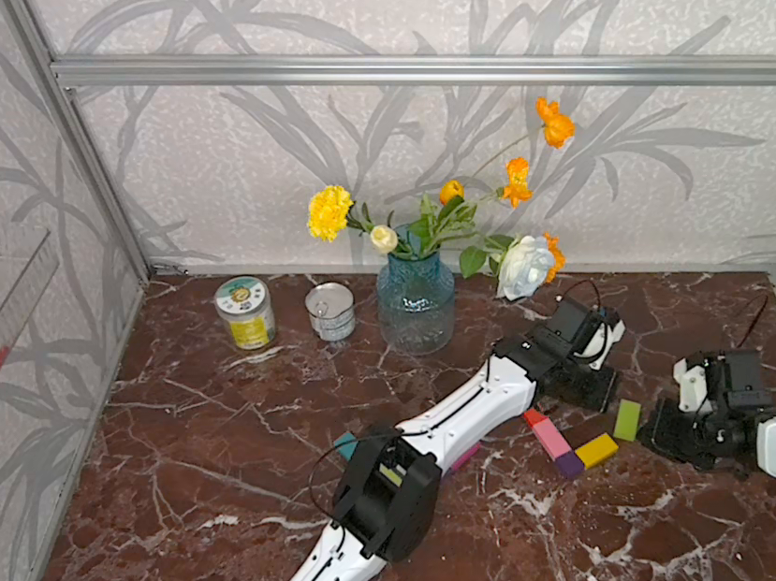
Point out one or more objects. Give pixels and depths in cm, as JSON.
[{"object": "yellow green tin can", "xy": [246, 304], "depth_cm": 107.0}, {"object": "blue glass vase", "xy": [417, 297], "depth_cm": 104.9}, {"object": "white tin can", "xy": [331, 307], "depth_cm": 110.5}, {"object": "yellow orange flower bouquet", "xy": [521, 268], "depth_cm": 85.3}, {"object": "aluminium frame post", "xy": [96, 167], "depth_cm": 106.8}]
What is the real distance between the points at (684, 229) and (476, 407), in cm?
66.4
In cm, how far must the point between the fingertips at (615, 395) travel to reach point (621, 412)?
2.6
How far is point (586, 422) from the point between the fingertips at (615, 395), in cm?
6.0
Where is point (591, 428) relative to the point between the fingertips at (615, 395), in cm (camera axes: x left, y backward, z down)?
3.8, 0.7, 5.0
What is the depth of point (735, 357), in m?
0.78
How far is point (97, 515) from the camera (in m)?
0.94
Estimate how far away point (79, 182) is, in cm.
107.3
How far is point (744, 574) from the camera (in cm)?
88.8
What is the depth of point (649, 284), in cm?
121.9
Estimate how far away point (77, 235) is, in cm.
107.1
